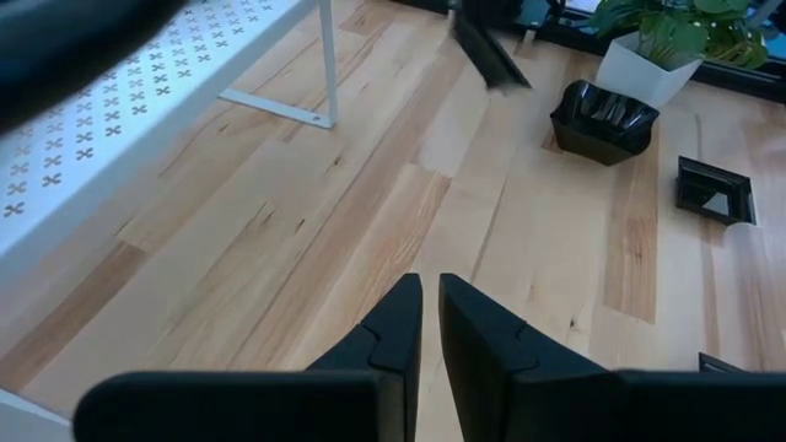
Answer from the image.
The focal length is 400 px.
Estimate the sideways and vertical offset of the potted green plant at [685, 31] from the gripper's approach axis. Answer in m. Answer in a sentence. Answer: It's 0.245m to the right and 0.098m up in the gripper's frame.
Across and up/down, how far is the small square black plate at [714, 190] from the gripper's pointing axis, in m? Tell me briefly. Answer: It's 0.280m to the right and 0.038m down.
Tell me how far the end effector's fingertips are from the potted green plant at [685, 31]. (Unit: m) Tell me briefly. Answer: I estimate 0.391m.
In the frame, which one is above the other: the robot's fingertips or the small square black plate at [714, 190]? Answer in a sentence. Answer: In the frame, the small square black plate at [714, 190] is above the robot's fingertips.
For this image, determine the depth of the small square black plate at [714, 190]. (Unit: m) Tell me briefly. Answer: Somewhere near 0.360m.
